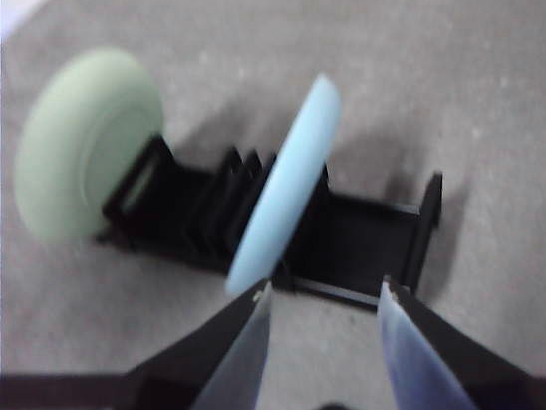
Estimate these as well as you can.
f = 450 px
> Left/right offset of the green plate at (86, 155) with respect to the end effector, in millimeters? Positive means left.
206
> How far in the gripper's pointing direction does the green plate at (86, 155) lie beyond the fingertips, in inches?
10.3
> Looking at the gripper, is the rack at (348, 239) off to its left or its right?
right
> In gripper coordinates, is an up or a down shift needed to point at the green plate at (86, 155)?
down
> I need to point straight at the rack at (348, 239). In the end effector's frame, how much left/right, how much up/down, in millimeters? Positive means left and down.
(-22, 125)
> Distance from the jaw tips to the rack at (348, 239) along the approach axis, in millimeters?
292
